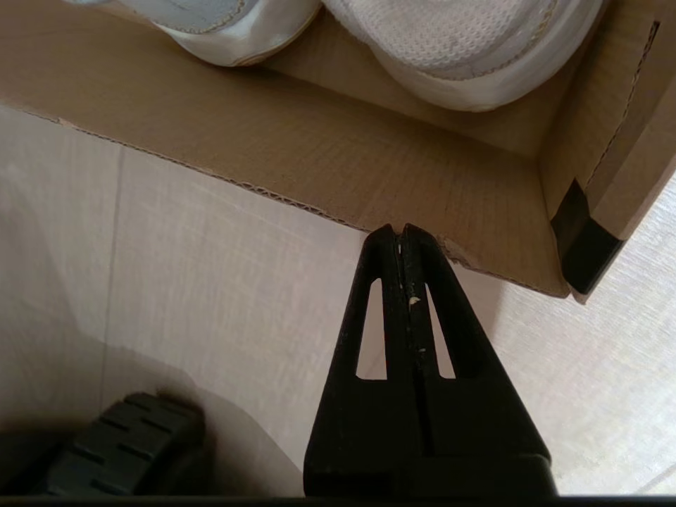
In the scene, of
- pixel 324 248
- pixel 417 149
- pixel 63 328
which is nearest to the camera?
pixel 417 149

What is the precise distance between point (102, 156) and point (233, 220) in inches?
3.32

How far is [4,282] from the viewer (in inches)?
14.21

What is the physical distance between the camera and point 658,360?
220 mm

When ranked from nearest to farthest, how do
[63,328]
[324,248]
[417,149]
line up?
[417,149]
[324,248]
[63,328]

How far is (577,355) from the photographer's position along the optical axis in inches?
9.21

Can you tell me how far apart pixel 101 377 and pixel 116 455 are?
9.4cm

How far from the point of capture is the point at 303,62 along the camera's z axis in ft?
0.717

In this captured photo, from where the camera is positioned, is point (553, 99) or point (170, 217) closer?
point (553, 99)

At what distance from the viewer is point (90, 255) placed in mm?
313

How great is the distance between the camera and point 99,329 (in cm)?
35.5

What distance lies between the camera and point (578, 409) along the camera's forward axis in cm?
25.2

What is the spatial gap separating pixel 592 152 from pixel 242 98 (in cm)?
13.0

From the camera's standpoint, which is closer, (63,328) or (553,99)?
(553,99)

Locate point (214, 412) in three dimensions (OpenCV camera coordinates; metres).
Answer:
(-0.098, 0.126, 0.365)

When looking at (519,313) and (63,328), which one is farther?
(63,328)

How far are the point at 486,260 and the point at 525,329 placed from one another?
0.129 meters

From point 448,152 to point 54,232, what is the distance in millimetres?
269

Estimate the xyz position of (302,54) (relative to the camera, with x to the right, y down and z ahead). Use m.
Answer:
(-0.017, -0.095, 0.217)

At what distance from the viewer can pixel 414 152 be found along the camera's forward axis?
17.8cm

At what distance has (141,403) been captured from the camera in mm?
356

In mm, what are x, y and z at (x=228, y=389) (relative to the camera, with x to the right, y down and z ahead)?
(-82, 102, 344)
